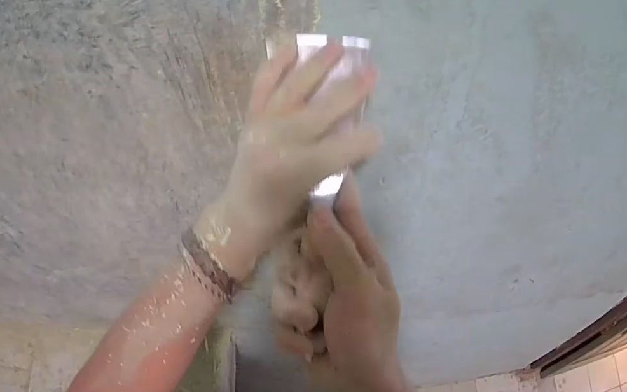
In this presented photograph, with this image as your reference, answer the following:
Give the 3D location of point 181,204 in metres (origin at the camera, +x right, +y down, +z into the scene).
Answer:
(-0.132, 0.008, 0.377)

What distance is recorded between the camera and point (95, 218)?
1.249 ft

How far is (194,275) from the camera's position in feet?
0.871

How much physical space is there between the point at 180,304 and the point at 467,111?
28.4cm

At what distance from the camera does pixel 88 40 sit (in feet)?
0.749

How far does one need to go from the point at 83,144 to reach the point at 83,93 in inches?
2.28

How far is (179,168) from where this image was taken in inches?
13.37

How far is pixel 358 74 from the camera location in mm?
252

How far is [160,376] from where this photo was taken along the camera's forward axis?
0.835 feet

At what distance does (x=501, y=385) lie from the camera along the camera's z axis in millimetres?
1322

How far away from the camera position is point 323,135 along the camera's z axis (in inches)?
9.60

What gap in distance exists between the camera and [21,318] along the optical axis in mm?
600

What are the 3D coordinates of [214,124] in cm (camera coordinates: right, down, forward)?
(-7.8, -5.9, 30.7)

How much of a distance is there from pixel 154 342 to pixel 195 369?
43.1 centimetres

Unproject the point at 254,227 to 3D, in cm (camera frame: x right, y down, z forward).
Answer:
(-4.0, 2.2, 26.5)
